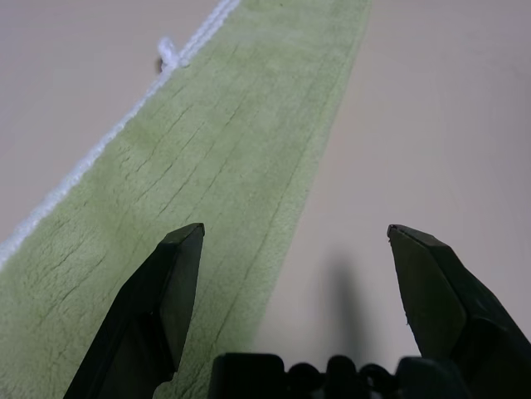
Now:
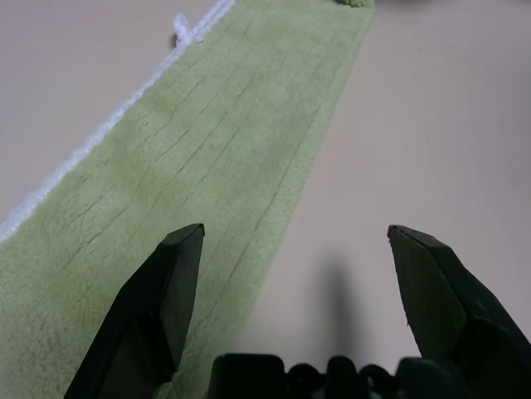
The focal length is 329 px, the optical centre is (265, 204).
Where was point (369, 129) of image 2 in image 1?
[369, 148]
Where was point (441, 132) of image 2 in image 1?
[446, 148]
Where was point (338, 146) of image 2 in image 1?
[336, 168]
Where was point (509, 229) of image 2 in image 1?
[525, 253]
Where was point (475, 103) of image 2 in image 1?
[482, 115]
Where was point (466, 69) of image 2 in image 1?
[470, 78]
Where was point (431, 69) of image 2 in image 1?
[433, 80]
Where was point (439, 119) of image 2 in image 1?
[443, 134]
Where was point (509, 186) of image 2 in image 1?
[522, 205]
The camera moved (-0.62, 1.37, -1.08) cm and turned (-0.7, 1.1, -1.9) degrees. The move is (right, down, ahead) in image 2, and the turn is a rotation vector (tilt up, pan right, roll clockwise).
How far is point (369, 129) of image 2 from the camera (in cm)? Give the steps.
In image 1: (369, 148)
Lens distortion: small
Corrected for the turn = (369, 148) rotated by (0.7, -1.1, 1.9) degrees = (364, 148)
Shift in y = 148 − 129 = 19 px
Pixels from centre = 148 − 204 = -56 px
Depth = (focal length × move down − pixels from centre × move ahead) / shift = (329 × 1.37 − (-56) × (-1.08)) / 19 = (450.73 − 60.48) / 19 = 390.25 / 19 = 20.5 cm
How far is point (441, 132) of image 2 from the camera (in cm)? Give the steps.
In image 1: (446, 148)
Lens distortion: small
Corrected for the turn = (446, 148) rotated by (0.7, -1.1, 1.9) degrees = (440, 150)
Shift in y = 150 − 132 = 18 px
Pixels from centre = 150 − 204 = -54 px
Depth = (focal length × move down − pixels from centre × move ahead) / shift = (329 × 1.37 − (-54) × (-1.08)) / 18 = (450.73 − 58.32) / 18 = 392.41 / 18 = 21.8 cm
